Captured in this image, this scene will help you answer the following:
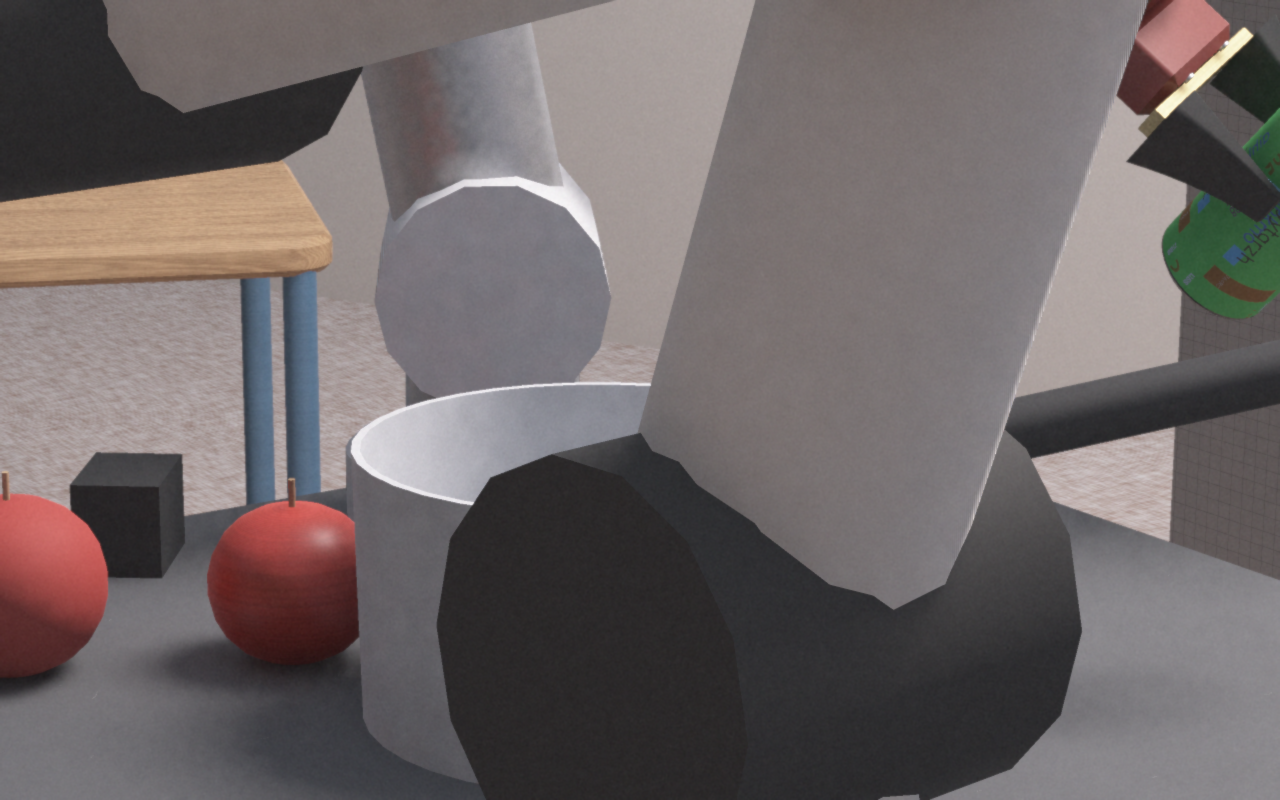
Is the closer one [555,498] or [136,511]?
[555,498]

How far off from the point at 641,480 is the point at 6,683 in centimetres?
51.7

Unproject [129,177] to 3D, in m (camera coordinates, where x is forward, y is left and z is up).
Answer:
(0.758, 0.121, 0.053)

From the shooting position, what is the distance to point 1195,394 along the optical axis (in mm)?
1098

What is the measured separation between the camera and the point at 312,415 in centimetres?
261.8

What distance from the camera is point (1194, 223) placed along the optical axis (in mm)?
1328

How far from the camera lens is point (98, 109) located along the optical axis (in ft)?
2.348

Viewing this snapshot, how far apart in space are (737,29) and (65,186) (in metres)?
3.304

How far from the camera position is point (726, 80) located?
13.245 ft

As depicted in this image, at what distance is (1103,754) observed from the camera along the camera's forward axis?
3.494 feet

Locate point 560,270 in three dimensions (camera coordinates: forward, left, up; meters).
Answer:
(1.253, 0.031, 0.051)

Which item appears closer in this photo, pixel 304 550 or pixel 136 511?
pixel 304 550

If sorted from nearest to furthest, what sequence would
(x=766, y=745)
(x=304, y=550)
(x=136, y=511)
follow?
(x=766, y=745) < (x=304, y=550) < (x=136, y=511)

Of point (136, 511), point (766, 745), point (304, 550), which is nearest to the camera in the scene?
point (766, 745)

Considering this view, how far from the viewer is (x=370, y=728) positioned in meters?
1.079

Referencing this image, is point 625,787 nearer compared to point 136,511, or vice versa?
point 625,787

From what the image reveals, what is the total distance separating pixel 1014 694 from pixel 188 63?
232 mm

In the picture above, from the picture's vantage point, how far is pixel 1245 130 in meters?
2.324

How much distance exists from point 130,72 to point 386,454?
1.345 feet

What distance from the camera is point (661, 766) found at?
67.5cm

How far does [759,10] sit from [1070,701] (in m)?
0.516

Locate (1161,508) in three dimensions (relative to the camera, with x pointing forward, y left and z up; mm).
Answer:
(3475, -569, -118)

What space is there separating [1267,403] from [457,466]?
0.288 m
